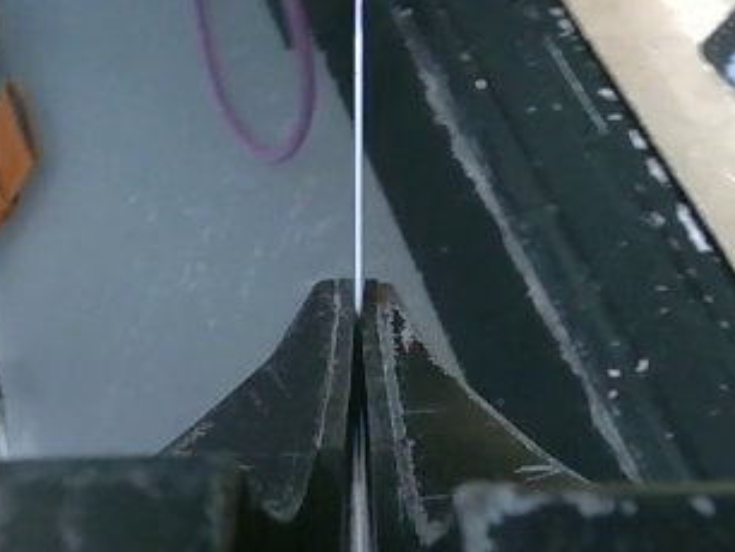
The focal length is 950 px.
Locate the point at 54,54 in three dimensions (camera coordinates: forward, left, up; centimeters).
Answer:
(64.0, 21.7, 15.3)

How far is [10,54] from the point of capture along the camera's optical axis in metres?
0.691

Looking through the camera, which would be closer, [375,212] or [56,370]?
[375,212]

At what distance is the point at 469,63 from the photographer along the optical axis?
37.4cm

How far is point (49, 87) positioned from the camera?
641 millimetres

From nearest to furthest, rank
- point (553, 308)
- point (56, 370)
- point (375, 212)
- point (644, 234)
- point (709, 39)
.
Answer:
point (709, 39) → point (644, 234) → point (553, 308) → point (375, 212) → point (56, 370)

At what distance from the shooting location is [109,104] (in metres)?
0.580

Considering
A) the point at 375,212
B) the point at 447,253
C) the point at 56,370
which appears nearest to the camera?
the point at 447,253

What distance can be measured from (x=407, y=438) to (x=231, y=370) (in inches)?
15.88

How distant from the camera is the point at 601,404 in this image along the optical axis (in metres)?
0.327

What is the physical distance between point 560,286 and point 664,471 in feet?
0.234

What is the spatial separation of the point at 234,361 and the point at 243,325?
0.019 metres

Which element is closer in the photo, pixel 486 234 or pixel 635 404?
pixel 635 404

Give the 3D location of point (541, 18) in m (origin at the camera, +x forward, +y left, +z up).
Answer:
(0.347, -0.065, 0.097)

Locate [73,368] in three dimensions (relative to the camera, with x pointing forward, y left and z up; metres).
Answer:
(0.604, 0.186, -0.058)

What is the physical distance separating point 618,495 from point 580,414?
1.008 feet

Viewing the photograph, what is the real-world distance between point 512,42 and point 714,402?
0.495 ft

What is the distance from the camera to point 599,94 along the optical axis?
0.330 metres

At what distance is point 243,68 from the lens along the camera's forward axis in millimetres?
480

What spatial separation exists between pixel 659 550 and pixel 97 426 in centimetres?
58.0

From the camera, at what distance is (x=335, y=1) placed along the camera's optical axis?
427 mm

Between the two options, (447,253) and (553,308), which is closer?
(553,308)

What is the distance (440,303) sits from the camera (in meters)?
0.379
